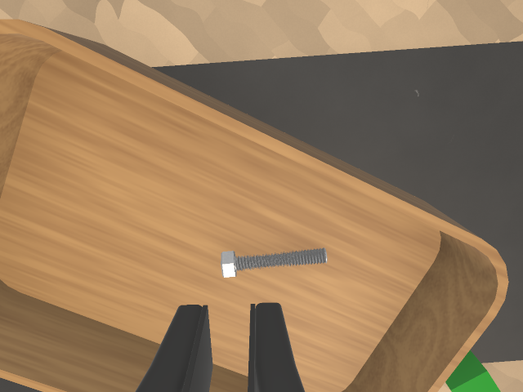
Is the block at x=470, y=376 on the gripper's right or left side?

right

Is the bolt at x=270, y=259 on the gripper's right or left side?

right

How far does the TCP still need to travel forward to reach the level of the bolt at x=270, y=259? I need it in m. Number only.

0.109

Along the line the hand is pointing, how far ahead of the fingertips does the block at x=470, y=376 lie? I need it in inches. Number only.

3.8

